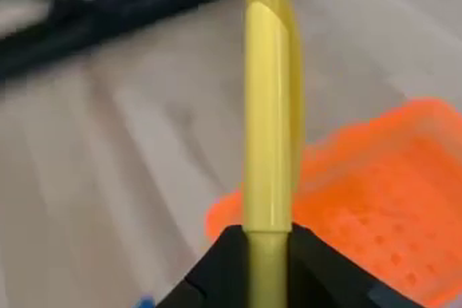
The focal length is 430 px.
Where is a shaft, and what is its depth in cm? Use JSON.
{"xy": [263, 253], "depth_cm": 9.5}
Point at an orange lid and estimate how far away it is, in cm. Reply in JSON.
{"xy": [421, 214], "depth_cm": 30.6}
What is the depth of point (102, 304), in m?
0.303
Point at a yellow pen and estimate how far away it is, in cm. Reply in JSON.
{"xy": [268, 126], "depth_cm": 10.2}
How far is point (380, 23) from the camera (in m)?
0.433
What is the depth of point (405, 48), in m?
0.408
